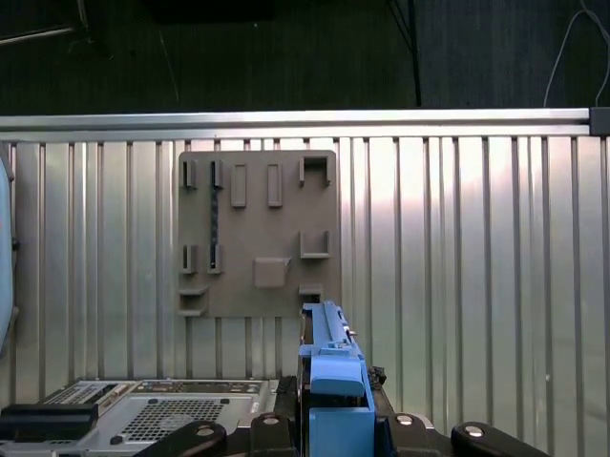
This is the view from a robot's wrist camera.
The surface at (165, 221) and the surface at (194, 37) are 105.0 cm apart.
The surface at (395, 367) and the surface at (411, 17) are 106.7 cm apart.
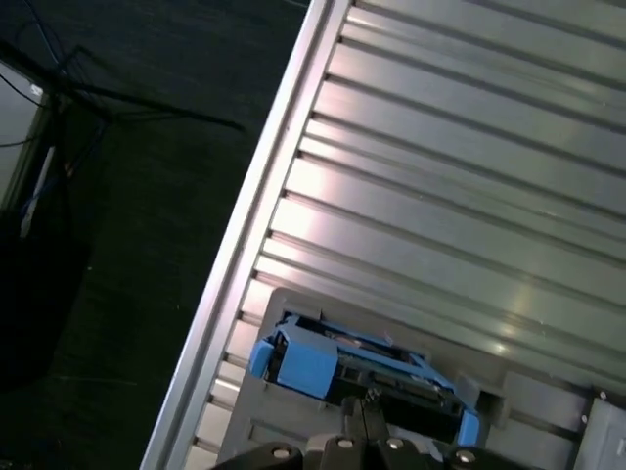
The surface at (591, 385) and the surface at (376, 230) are 23.7 cm apart.
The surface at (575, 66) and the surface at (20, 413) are 148.2 cm apart.
